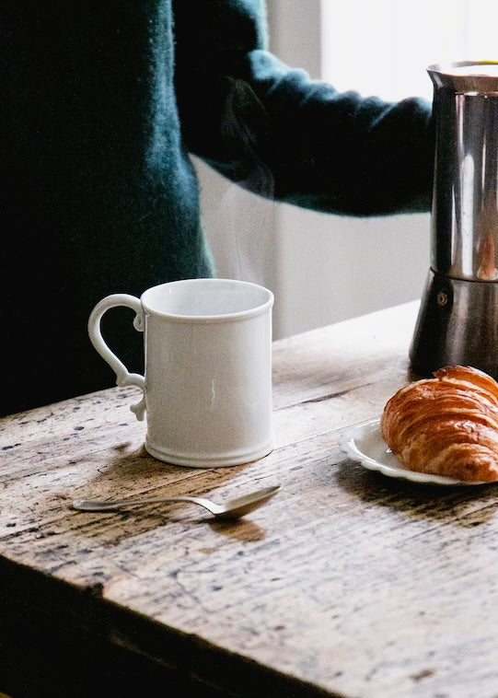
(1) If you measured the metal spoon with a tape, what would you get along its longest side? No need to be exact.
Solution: about 12 centimeters
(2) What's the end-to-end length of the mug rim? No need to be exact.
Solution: about 8 centimeters
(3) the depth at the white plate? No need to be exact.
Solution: about 98 centimeters
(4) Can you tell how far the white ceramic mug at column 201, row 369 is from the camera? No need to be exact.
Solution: about 96 centimeters
